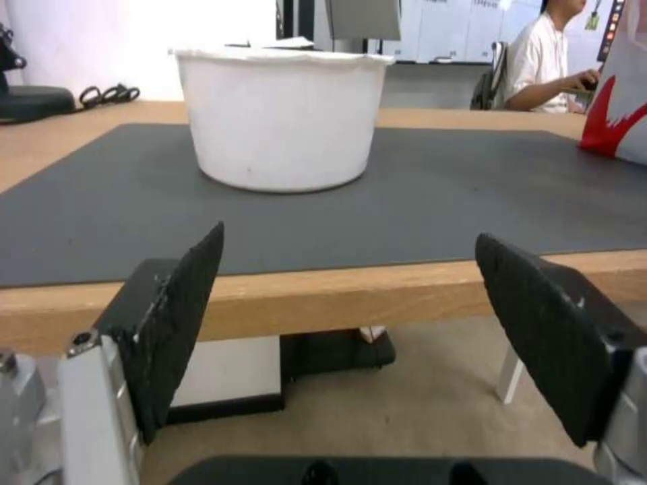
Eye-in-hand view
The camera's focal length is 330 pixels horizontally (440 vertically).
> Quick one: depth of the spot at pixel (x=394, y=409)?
44.8 inches
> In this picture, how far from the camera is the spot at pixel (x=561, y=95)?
69.3 inches
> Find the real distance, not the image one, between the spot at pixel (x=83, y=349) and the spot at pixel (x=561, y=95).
88.4 inches
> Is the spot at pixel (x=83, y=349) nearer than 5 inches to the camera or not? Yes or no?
Yes
